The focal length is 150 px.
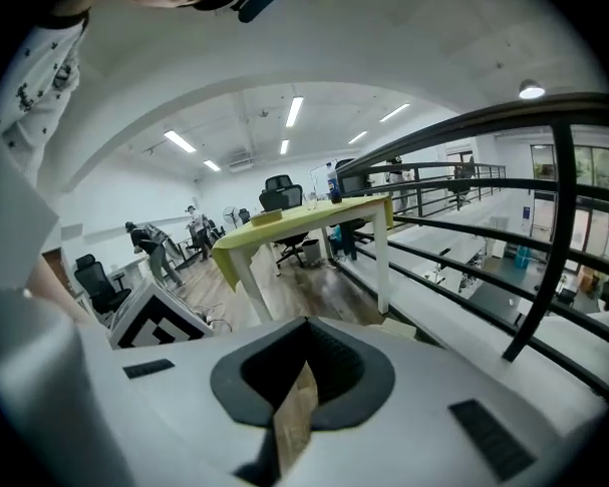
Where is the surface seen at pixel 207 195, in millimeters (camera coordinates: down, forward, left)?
(-1872, 5220, 3815)

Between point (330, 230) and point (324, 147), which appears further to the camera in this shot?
point (324, 147)

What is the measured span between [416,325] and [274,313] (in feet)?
3.413

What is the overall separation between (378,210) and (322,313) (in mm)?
819

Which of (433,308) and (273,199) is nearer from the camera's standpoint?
(433,308)

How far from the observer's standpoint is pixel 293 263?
7.059ft

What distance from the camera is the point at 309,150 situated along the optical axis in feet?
17.410

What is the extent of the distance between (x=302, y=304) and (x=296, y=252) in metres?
0.954

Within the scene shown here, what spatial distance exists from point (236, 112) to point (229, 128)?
26.53 inches

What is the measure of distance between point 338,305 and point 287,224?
32.42 inches

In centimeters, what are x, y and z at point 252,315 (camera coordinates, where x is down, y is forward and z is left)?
(64.4, 124.8, 46.9)

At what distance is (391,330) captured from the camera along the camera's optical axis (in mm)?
376

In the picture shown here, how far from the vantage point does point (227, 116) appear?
2.848 m

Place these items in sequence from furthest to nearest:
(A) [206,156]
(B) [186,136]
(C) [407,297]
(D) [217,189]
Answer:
(D) [217,189]
(A) [206,156]
(B) [186,136]
(C) [407,297]

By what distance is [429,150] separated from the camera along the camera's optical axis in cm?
313.7

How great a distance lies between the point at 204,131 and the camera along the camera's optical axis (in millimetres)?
3061

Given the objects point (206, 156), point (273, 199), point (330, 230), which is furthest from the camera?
point (206, 156)

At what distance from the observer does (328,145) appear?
17.299 feet

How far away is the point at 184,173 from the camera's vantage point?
178.58 inches

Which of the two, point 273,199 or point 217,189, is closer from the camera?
point 273,199

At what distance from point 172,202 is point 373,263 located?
5.711 m

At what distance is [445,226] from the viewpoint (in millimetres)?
509

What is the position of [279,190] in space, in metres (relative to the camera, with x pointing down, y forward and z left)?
(-0.601, 1.663, 0.286)
